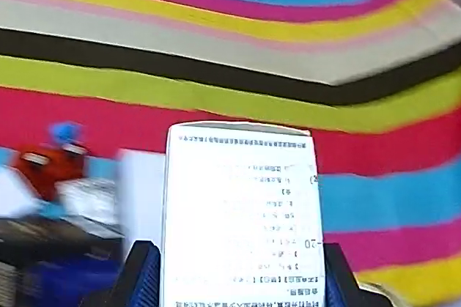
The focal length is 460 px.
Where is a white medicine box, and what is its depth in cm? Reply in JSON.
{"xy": [240, 258], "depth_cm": 9.9}
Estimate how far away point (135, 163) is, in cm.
23.9
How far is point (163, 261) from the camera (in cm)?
9.8
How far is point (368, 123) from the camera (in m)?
0.498
